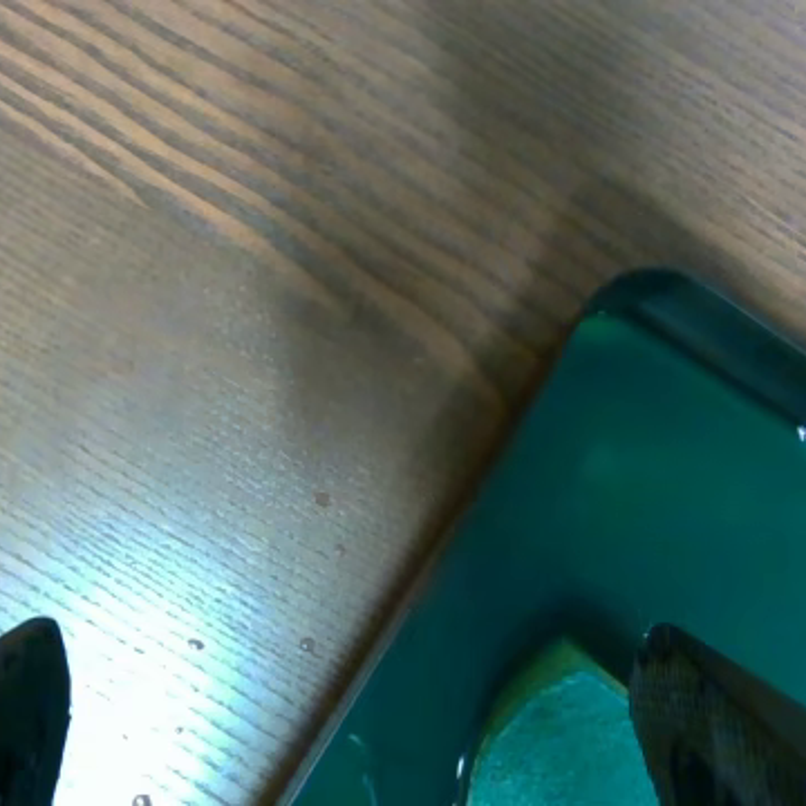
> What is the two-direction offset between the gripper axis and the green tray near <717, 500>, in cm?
right 12.7cm, down 6.8cm
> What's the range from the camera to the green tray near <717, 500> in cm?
25.1cm
